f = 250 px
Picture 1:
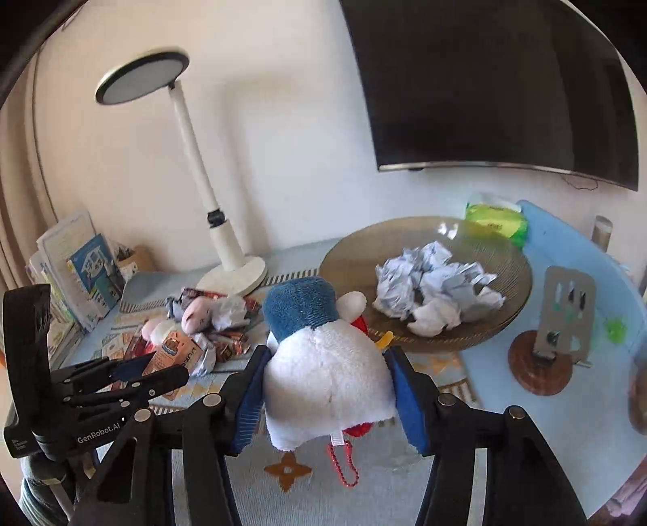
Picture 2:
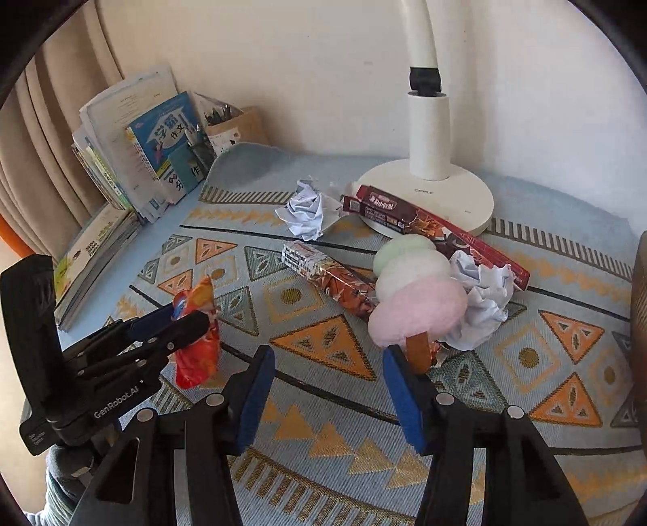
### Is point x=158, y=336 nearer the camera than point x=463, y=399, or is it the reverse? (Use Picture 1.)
Point x=463, y=399.

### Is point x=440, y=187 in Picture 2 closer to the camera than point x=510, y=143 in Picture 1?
Yes.

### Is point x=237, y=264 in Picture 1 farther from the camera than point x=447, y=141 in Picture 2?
Yes.

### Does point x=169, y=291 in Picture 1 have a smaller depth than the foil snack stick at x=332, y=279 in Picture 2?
No.

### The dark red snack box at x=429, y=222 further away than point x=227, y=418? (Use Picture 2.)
Yes.

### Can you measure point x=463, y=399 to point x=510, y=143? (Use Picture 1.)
17.1 inches.

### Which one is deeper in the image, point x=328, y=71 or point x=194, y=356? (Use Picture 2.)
Point x=328, y=71.

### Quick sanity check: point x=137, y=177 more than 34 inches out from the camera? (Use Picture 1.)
No.

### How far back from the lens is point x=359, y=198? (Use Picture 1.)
19.3 inches.

